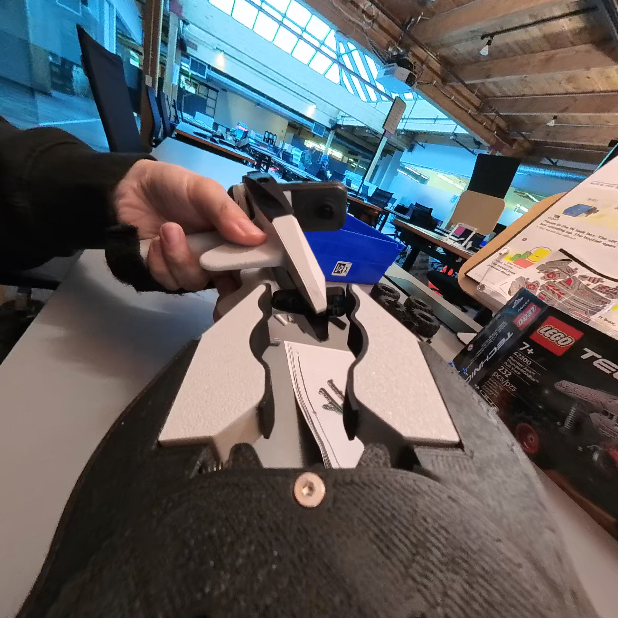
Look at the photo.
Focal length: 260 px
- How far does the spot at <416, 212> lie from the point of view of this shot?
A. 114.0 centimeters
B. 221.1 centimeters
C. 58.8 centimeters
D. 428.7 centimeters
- D
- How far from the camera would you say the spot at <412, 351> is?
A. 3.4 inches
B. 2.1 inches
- A
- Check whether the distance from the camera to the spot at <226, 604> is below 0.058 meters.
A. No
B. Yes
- B
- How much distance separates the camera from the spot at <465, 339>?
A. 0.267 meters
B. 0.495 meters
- B
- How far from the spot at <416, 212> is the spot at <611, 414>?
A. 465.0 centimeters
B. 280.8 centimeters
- A
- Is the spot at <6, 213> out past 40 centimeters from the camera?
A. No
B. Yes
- A
